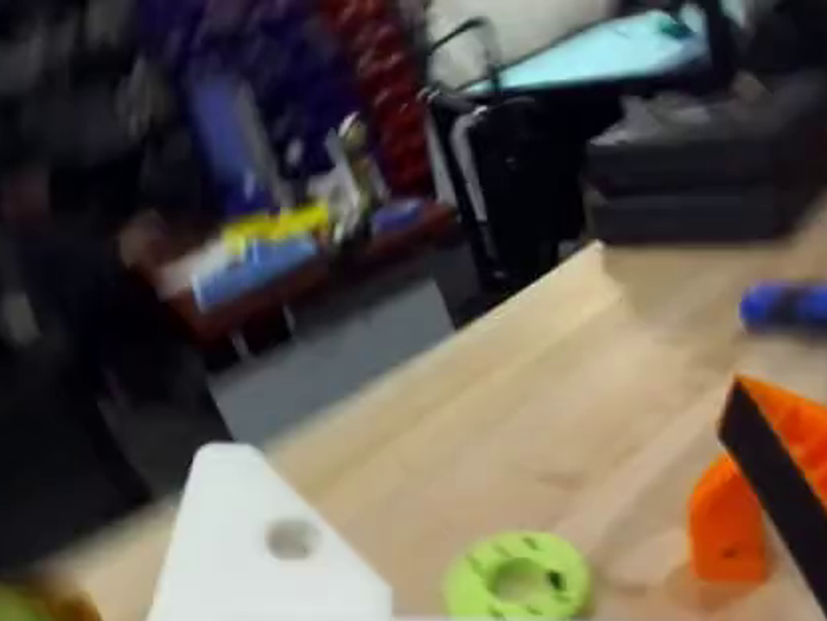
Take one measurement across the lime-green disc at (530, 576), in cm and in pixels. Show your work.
Real size: about 8.9 cm
Opposite edges: (448, 576), (589, 576)
Size in pixels = 589 - 448 = 141 px
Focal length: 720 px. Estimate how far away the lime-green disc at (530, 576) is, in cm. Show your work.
Depth = focal length * real size / size in pixels = 720 * 8.9 / 141 = 45.4 cm
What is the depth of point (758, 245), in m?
0.79
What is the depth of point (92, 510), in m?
1.49
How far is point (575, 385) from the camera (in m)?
0.67
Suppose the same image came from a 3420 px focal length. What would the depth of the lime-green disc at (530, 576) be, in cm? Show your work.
Depth = focal length * real size / size in pixels = 3420 * 8.9 / 141 = 215.9 cm
